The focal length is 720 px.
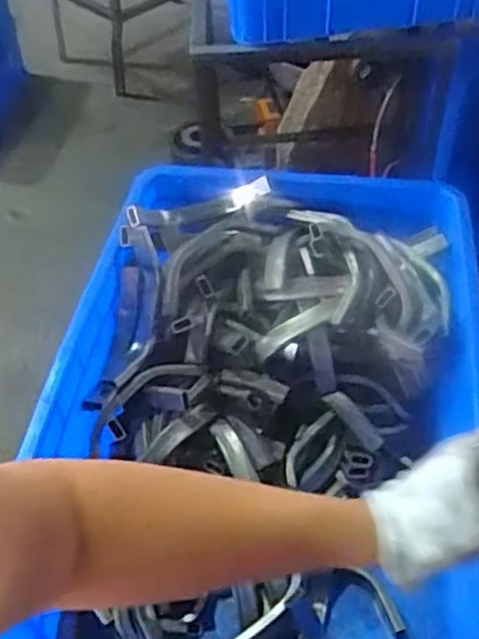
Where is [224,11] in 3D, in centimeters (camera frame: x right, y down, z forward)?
(-2.7, -57.4, 131.9)

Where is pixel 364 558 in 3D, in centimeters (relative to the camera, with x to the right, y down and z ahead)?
(7.1, 13.6, 41.3)

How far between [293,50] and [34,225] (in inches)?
39.91

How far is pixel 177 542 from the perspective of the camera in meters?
0.39

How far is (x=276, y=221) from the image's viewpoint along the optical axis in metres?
0.75

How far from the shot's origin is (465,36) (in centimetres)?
147.4

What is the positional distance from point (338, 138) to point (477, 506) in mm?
1515

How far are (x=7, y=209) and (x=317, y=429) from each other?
5.347 feet

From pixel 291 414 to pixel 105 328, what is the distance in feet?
0.68

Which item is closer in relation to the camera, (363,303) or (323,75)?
(363,303)

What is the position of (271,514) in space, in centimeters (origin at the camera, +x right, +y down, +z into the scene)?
(1.8, 11.1, 41.3)

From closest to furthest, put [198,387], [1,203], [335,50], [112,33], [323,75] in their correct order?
1. [198,387]
2. [335,50]
3. [323,75]
4. [1,203]
5. [112,33]

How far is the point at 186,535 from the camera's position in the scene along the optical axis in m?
0.40

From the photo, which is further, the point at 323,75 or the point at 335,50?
the point at 323,75

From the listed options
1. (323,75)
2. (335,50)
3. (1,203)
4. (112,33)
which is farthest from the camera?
(112,33)

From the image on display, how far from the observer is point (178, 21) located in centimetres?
257.5

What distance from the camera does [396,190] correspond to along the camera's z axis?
756 millimetres

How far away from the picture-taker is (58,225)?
206.3 centimetres

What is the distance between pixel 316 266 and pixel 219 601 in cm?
33.1

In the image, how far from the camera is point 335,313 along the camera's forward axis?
694 millimetres

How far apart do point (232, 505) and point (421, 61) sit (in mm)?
1397

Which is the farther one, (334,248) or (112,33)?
(112,33)

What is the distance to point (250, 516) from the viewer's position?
0.41 metres
